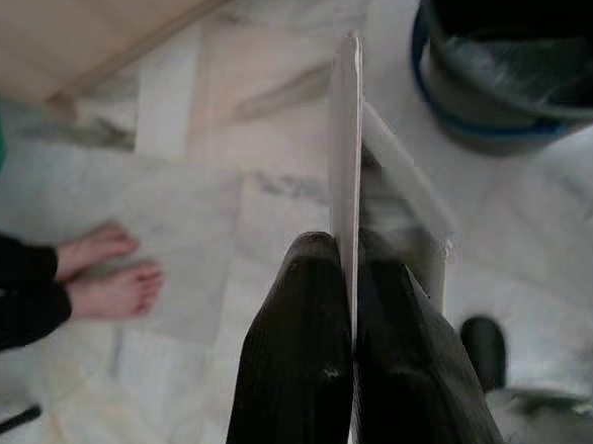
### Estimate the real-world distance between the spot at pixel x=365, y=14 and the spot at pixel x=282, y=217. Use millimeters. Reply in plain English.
The direct distance between the spot at pixel x=365, y=14 and the spot at pixel x=282, y=217 works out to 379mm.

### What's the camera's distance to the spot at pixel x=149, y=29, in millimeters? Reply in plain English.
The estimated depth of the spot at pixel x=149, y=29 from the camera is 688mm.

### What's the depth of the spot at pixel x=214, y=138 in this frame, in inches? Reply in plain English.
From the lens, the spot at pixel x=214, y=138 is about 29.2in away.

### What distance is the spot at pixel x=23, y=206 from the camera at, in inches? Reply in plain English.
The spot at pixel x=23, y=206 has a depth from the camera of 33.5in.

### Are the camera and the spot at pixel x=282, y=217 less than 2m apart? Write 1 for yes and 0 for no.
1

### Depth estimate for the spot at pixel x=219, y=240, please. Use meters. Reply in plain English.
The spot at pixel x=219, y=240 appears at a camera distance of 0.721m.

